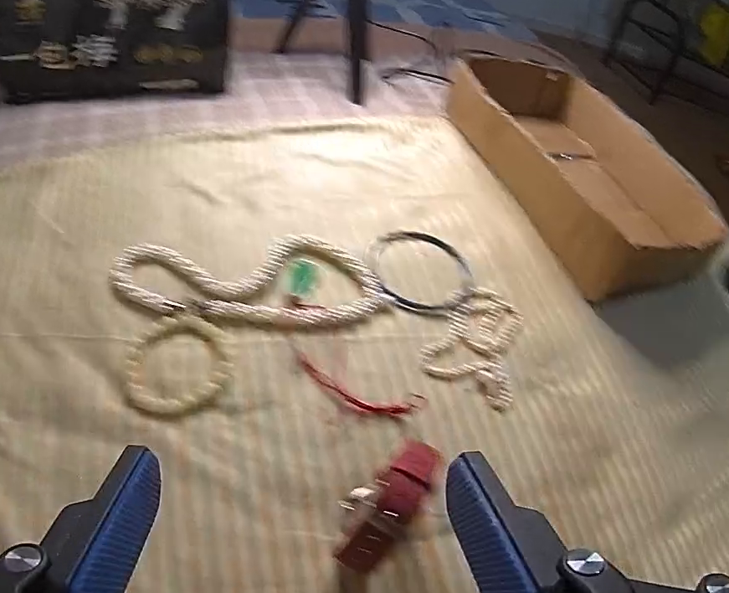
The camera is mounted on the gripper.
So how far away from us is pixel (55,142) in this picture (centimetres)? Roughly is fine. Reply in plain English.
It's 36 centimetres away.
For this image, determine the depth of pixel (635,573). [centimetres] Roughly is fine. Reply in plain English.
The depth is 24 centimetres.
Please tell me the depth of pixel (315,435) as seen from the camera. [centimetres] Roughly is fine. Reply in plain English.
Depth: 25 centimetres.
Work out how far pixel (253,328) is from the camera's viewpoint. [centimetres] Roughly is fine. Reply in plain English.
Its depth is about 29 centimetres.
